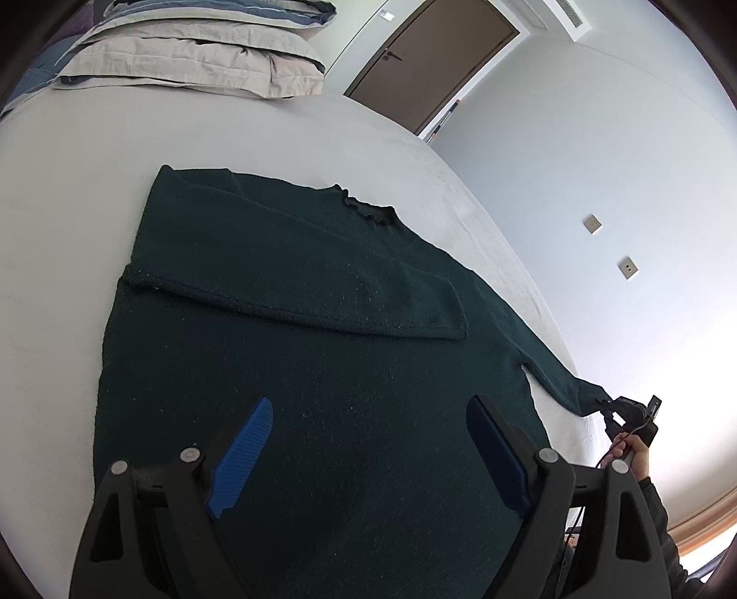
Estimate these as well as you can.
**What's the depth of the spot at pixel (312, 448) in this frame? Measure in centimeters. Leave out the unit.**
15.8

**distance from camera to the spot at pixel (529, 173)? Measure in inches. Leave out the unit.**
56.1

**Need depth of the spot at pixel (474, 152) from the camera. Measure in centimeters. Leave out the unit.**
183.2

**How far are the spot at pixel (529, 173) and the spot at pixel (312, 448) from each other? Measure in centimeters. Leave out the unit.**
193.3

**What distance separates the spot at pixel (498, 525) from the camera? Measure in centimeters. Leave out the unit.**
19.5

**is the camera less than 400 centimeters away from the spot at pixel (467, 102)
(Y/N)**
Y

